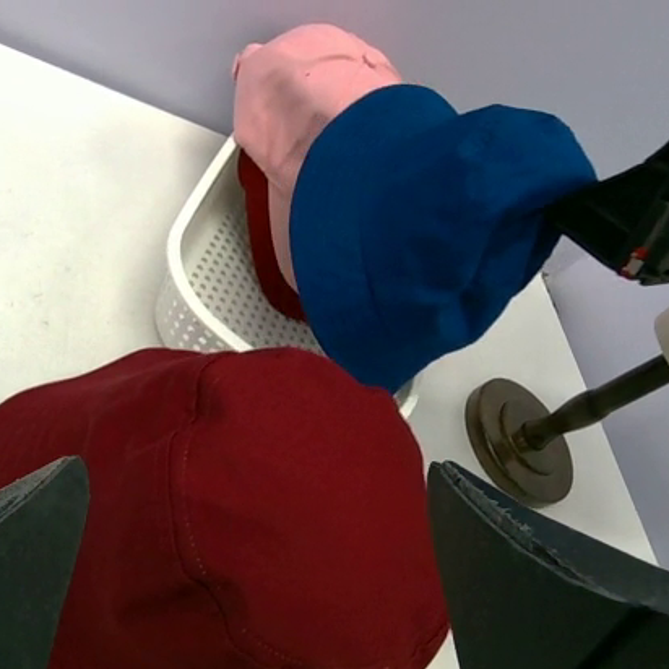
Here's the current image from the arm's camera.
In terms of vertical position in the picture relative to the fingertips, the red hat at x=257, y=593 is further down.
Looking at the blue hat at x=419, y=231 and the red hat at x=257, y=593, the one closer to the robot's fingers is the red hat.
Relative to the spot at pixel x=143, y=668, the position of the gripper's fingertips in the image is higher.
